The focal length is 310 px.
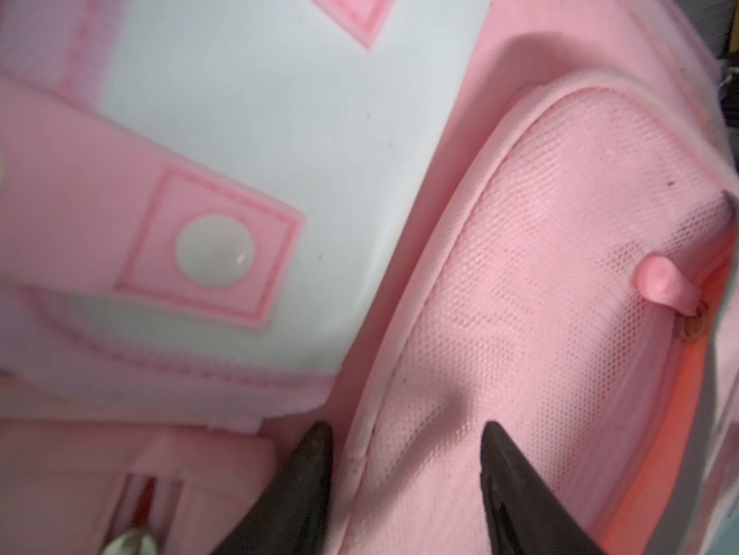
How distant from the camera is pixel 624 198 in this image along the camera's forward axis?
0.309 ft

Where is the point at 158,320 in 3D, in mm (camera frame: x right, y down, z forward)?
(-43, 8, 69)

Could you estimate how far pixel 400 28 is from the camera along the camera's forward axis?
0.065 m

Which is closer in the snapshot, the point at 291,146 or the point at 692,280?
the point at 291,146

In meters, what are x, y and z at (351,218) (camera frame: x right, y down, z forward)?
(-0.004, -0.014, 0.077)

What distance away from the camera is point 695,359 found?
0.112 metres

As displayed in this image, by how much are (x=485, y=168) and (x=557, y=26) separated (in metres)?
0.046

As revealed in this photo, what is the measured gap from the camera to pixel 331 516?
3.42 inches

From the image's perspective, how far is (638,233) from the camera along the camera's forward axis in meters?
0.101

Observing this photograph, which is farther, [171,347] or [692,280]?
[692,280]

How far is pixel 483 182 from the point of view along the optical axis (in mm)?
77

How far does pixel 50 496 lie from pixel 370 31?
0.368 feet

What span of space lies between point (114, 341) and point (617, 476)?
0.559 ft

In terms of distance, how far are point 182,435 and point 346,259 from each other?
0.181 feet

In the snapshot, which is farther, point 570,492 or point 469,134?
point 570,492

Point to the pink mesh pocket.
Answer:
[548, 268]

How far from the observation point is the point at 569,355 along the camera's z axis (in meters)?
0.108

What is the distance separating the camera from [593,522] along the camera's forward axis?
0.392 ft
